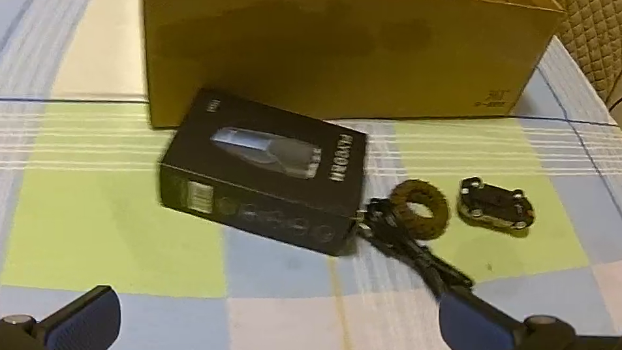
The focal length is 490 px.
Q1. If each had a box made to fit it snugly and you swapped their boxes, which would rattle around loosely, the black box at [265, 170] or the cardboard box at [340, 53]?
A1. the black box

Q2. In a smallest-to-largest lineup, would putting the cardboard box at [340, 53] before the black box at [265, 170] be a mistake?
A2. yes

